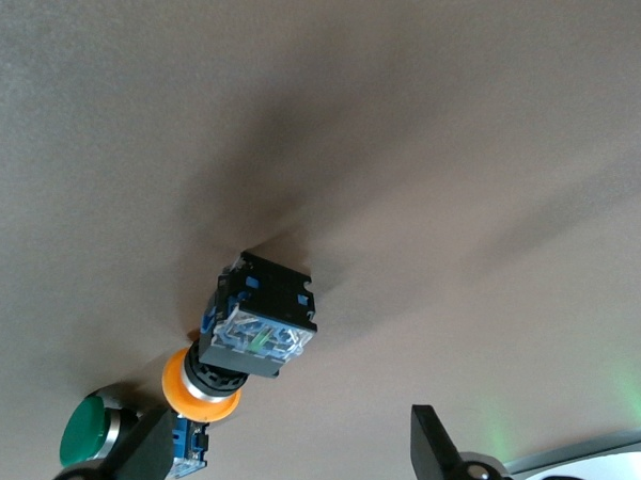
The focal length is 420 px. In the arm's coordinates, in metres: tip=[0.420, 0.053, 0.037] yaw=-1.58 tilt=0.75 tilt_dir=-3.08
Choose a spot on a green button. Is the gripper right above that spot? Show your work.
Green button: at (87, 427)
Going straight down, the gripper lands at: (290, 317)
Offset right in the picture ≈ -0.113 m
Offset up in the picture ≈ -0.059 m
Picture right, in the arm's axes = (cos(yaw), sin(yaw)) = (cos(-1.58), sin(-1.58)) = (-0.009, -1.000)
Picture up, in the arm's axes = (-sin(yaw), cos(yaw)) = (1.000, -0.009)
Move = offset right × picture right + offset up × picture up = -0.113 × (-0.009, -1.000) + (-0.059) × (1.000, -0.009) = (-0.058, 0.114) m
New position = tip + move = (0.420, 0.053) + (-0.058, 0.114) = (0.362, 0.167) m
Length of the move = √((-0.058)² + 0.114²) = 0.128 m
Lined up (within 0.02 m)? 0.128 ≥ 0.02, so no
